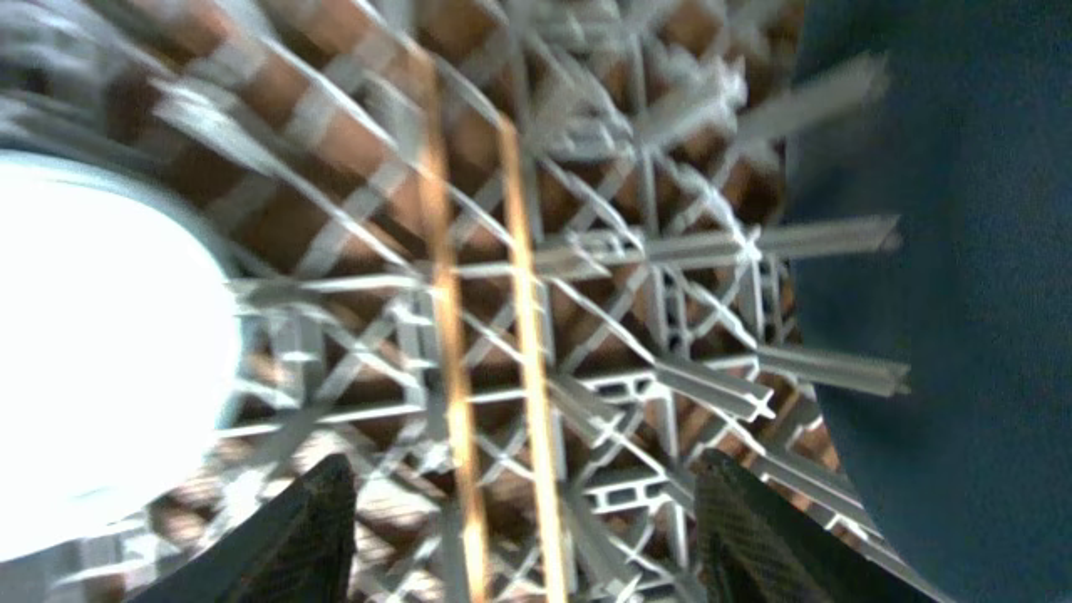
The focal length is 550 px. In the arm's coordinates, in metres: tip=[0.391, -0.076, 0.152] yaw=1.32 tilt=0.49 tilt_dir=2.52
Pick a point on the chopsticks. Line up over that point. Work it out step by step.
Chopsticks: at (530, 335)
Going straight down, the gripper lands at: (467, 384)
Offset right in the image ≈ 0.028 m
Offset up in the image ≈ 0.022 m
Image right, in the arm's axes = (cos(yaw), sin(yaw)) = (cos(1.32), sin(1.32)) = (0.248, 0.969)
Image up, in the arm's axes = (-sin(yaw), cos(yaw)) = (-0.969, 0.248)
Move = offset right × image right + offset up × image up = 0.028 × (0.248, 0.969) + 0.022 × (-0.969, 0.248) = (-0.014, 0.033) m
Target = tip + move = (0.391, -0.076) + (-0.014, 0.033) = (0.377, -0.043) m
Length of the move = √((-0.014)² + 0.033²) = 0.036 m
Lined up to begin with (within 0.02 m)? 0.036 ≥ 0.02, so no
